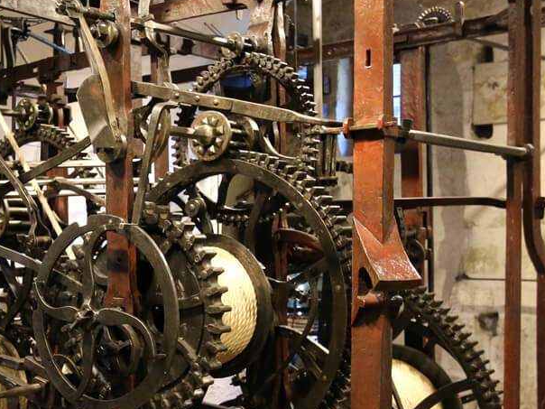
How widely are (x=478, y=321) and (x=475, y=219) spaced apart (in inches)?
26.5

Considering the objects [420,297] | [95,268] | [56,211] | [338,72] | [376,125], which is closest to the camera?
[376,125]

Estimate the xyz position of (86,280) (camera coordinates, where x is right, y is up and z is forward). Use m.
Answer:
(-0.51, -0.21, 2.56)

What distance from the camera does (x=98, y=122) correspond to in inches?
98.3

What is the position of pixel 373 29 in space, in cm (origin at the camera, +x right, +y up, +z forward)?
(21, 39, 219)

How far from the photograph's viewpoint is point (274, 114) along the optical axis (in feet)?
9.71

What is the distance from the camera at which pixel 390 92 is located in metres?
2.18

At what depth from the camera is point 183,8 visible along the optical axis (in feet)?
12.6

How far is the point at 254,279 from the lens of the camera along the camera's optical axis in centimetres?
295

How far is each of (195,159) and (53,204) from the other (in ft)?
4.87

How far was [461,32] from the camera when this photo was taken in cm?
419

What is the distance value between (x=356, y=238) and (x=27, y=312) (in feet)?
5.53

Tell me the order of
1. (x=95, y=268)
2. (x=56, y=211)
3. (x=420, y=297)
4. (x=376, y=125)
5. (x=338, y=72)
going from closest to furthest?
(x=376, y=125), (x=95, y=268), (x=420, y=297), (x=56, y=211), (x=338, y=72)

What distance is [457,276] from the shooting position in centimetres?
660

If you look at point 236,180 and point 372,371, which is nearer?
point 372,371

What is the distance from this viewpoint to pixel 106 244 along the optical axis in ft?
8.43

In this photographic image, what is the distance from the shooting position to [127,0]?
2.55 metres

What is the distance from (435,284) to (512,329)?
3581 mm

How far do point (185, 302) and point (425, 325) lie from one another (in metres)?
1.35

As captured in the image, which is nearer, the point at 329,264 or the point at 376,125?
the point at 376,125

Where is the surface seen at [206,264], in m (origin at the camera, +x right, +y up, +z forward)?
(-0.17, -0.15, 2.45)

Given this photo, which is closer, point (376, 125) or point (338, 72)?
point (376, 125)

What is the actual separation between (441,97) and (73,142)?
11.9 ft
